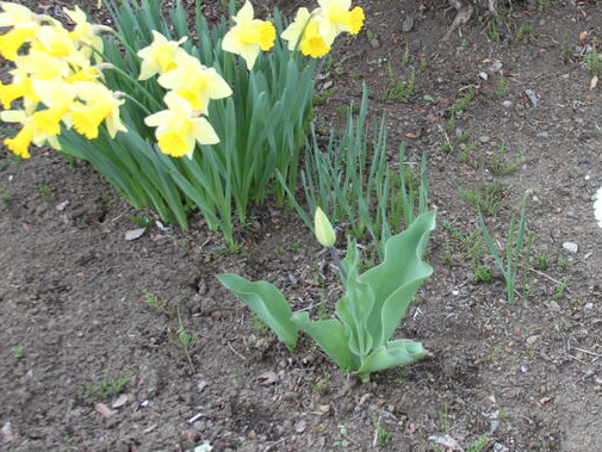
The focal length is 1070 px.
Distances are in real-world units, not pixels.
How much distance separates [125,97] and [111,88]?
0.73 feet

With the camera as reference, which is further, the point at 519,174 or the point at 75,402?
the point at 519,174

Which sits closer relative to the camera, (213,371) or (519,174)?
(213,371)

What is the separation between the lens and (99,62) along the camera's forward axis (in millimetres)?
2579

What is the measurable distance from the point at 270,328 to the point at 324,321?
1.13ft

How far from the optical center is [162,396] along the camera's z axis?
250cm

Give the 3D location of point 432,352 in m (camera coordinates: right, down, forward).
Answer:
(0.32, 0.30, 2.58)

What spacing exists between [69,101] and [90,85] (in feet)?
0.22

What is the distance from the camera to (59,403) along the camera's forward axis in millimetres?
2486

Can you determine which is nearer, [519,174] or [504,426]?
[504,426]

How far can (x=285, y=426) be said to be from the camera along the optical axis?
244cm

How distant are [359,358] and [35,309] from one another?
31.8 inches

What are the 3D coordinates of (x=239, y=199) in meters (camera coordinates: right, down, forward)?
(-0.16, -0.07, 2.81)

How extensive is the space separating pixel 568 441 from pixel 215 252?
3.40 ft

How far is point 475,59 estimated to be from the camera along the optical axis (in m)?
3.48

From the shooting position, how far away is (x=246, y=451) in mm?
2381

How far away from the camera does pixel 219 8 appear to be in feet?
12.0

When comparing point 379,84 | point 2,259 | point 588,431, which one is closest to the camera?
point 588,431

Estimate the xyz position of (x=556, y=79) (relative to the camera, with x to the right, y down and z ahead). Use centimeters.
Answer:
(83, -48, 342)

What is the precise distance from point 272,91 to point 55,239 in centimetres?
68

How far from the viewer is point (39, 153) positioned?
311 cm

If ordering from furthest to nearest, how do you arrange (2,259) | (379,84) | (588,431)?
(379,84) → (2,259) → (588,431)

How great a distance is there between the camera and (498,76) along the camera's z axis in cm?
343
